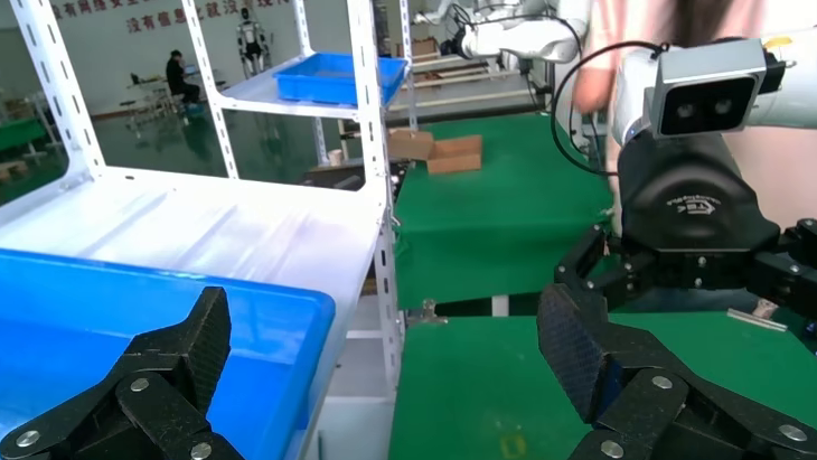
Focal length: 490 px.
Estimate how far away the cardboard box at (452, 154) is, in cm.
161.8
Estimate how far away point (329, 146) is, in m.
3.93
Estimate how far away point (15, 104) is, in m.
5.26
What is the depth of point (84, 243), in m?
0.60
